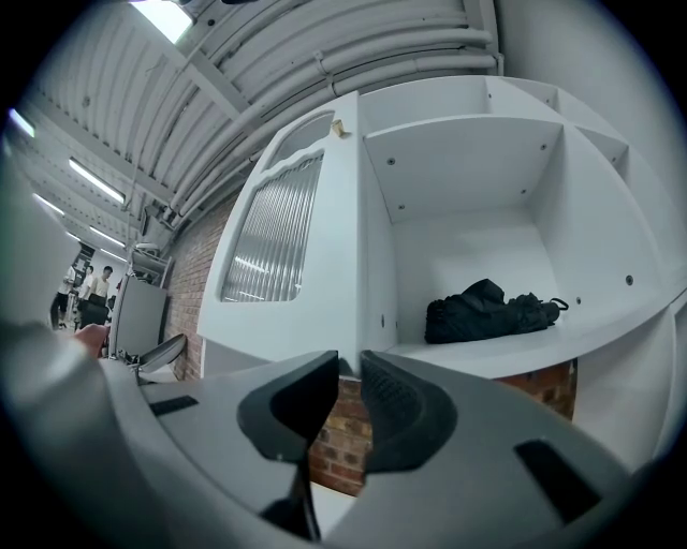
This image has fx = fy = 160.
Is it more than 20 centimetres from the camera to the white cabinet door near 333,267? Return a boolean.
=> false
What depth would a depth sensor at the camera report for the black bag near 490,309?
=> The black bag near 490,309 sits about 20.0 centimetres away.
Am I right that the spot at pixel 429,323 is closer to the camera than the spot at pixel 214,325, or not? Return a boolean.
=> false
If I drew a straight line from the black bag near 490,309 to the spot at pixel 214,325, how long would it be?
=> 41.4 centimetres or so.
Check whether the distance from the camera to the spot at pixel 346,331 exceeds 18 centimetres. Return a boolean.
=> false
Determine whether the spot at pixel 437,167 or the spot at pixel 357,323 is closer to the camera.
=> The spot at pixel 357,323 is in front.
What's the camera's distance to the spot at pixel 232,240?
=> About 25.2 centimetres.
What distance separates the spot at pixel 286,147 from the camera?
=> Close to 38.3 centimetres.
